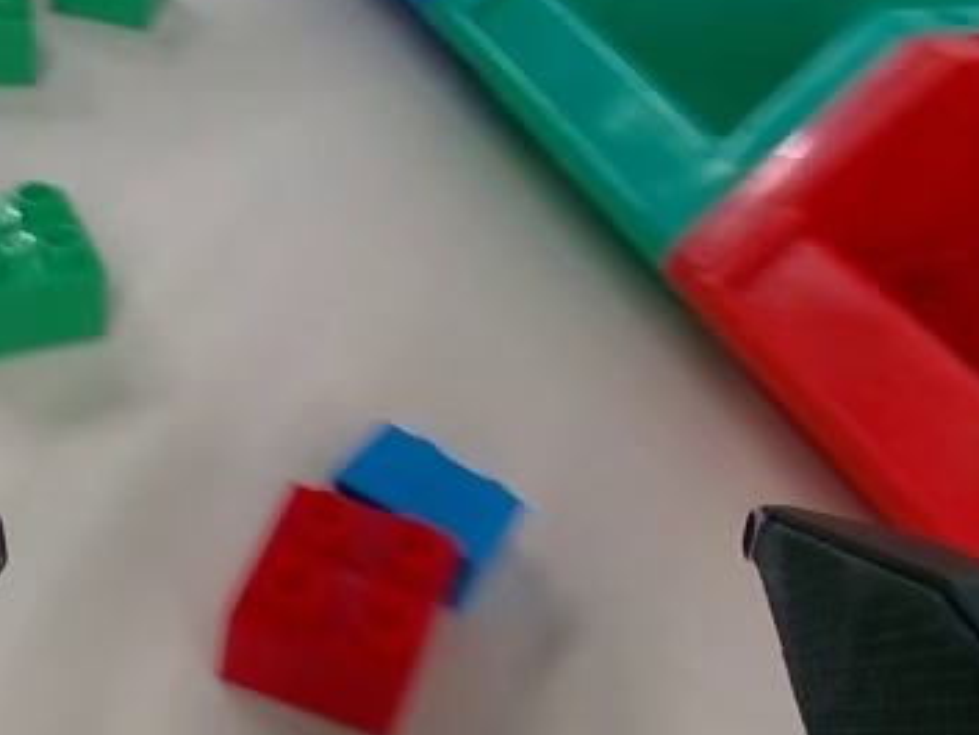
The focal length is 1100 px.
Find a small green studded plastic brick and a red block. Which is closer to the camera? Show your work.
Small green studded plastic brick: at (18, 267), depth ≈ 21.7 cm
Red block: at (342, 594), depth ≈ 16.8 cm
Depths: 16.8 < 21.7
Closer to the camera: red block
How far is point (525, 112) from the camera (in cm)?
28.1
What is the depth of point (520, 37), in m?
0.289
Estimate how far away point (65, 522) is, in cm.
19.4
